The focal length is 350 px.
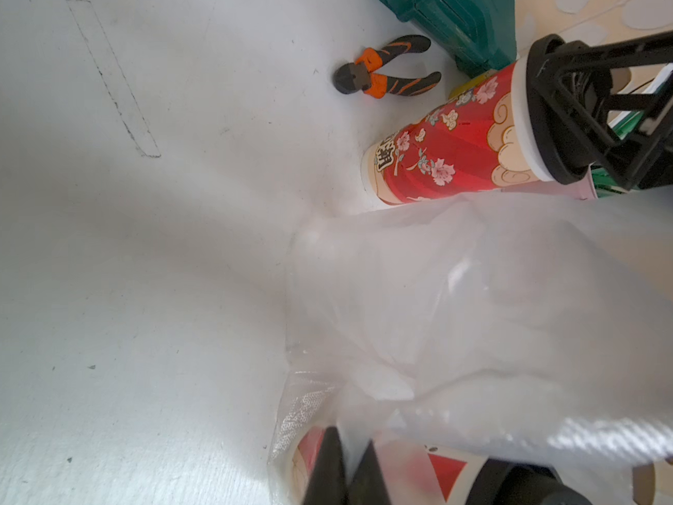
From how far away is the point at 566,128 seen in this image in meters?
0.20

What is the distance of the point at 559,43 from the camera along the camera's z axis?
210mm

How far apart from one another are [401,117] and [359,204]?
0.387 feet

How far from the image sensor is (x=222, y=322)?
242 millimetres

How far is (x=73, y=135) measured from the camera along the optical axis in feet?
0.65

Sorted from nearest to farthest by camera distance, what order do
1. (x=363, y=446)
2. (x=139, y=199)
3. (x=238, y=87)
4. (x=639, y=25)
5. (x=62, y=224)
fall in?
1. (x=363, y=446)
2. (x=62, y=224)
3. (x=139, y=199)
4. (x=238, y=87)
5. (x=639, y=25)

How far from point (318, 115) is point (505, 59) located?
0.29 m

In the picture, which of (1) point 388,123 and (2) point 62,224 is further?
(1) point 388,123

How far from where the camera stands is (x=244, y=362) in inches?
9.84

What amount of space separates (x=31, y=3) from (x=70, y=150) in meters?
0.07

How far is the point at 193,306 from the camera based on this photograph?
23.2cm

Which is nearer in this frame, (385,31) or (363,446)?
(363,446)

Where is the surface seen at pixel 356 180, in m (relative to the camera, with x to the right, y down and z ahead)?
(0.020, -0.064, 0.330)

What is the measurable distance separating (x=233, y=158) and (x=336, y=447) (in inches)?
8.51

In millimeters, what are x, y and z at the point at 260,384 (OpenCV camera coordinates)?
(-55, 91, 256)

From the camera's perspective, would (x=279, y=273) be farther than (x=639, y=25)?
No

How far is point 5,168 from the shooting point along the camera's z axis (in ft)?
0.59

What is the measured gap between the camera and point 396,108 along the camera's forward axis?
37.1cm

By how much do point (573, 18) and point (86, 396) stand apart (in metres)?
0.76

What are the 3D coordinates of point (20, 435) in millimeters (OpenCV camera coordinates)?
(-157, 85, 177)

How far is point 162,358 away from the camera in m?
0.22

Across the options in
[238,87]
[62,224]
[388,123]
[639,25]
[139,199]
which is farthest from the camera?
[639,25]
